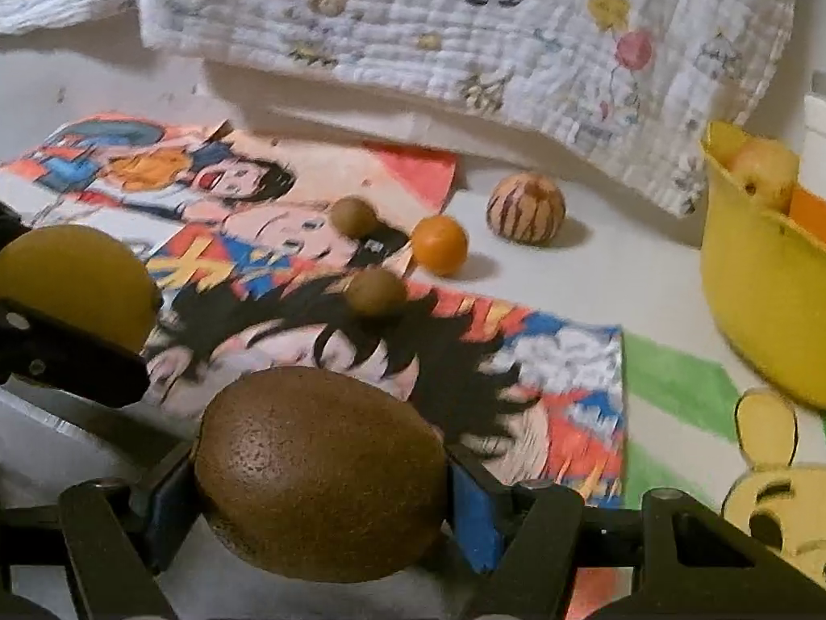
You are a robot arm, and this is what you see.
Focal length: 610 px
1. Would a robot that picked up the yellow-green fruit located at (75, 274) and carried it to the striped nut-like fruit located at (527, 208) need to move it farther from the camera or closer to the camera? Format: JSON
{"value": "farther"}
2. Which way does the brown kiwi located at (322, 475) need to move relative to the camera to reach the striped nut-like fruit located at (527, 208), farther or closer? Format: JSON
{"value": "farther"}
3. Which direction, right or left, gets the yellow-green fruit located at (75, 274) over to the striped nut-like fruit located at (527, 208)? Format: JSON
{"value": "right"}
4. is the brown kiwi left or right of the striped nut-like fruit located at (527, 208) in this picture? Format: JSON
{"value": "left"}
5. Is the brown kiwi narrow enough to go between the gripper's fingers at their full opening of 4 centimetres? Format: JSON
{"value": false}
